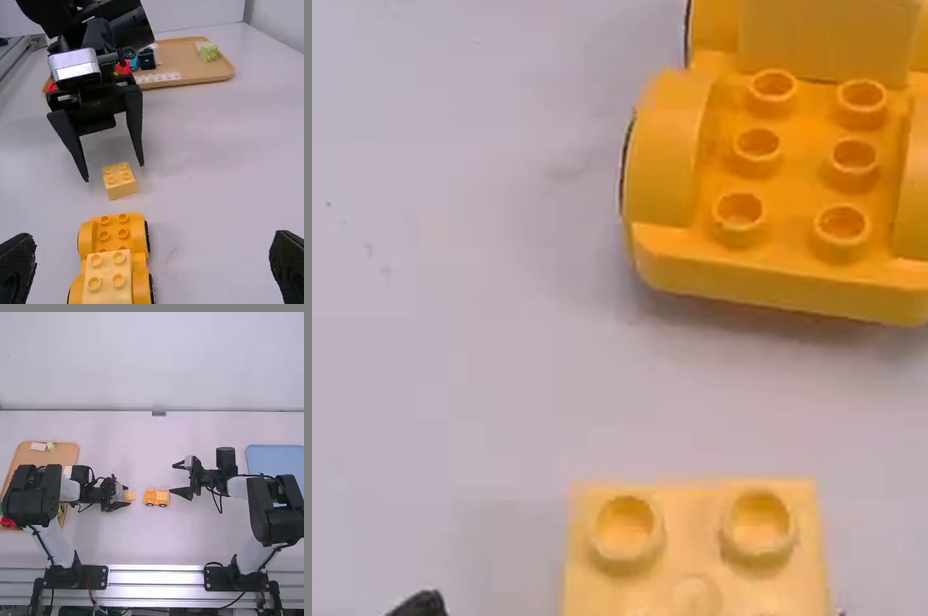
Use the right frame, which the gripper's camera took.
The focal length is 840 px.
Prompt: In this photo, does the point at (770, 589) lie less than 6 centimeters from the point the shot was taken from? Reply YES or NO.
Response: NO.

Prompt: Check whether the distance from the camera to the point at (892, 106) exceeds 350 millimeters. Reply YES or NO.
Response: NO.

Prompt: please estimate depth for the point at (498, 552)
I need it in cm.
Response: 12.8 centimeters.

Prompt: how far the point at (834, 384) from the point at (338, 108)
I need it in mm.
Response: 129 millimeters.

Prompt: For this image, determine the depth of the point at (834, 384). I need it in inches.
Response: 5.5 inches.

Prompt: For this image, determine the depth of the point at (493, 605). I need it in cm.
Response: 12.3 centimeters.

